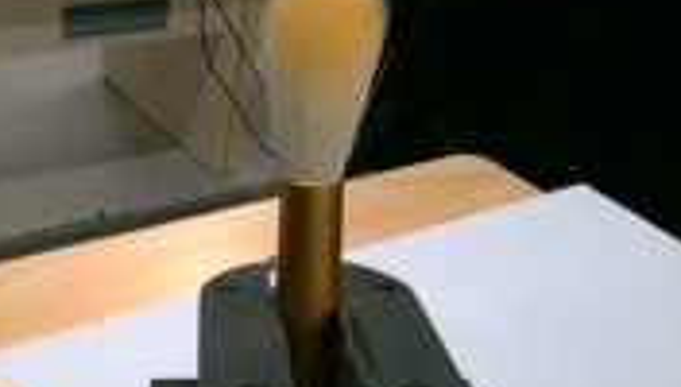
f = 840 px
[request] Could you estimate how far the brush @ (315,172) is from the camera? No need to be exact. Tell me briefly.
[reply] The brush @ (315,172) is at a depth of 9 cm.
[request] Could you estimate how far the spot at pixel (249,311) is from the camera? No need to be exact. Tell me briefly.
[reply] The spot at pixel (249,311) is at a depth of 10 cm.
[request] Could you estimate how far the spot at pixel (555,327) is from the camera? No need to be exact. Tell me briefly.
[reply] The spot at pixel (555,327) is at a depth of 49 cm.
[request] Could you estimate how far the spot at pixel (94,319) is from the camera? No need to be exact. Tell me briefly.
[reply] The spot at pixel (94,319) is at a depth of 45 cm.
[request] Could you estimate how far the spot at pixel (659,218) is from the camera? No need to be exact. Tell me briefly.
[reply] The spot at pixel (659,218) is at a depth of 144 cm.
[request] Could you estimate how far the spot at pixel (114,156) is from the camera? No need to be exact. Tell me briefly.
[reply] The spot at pixel (114,156) is at a depth of 177 cm.
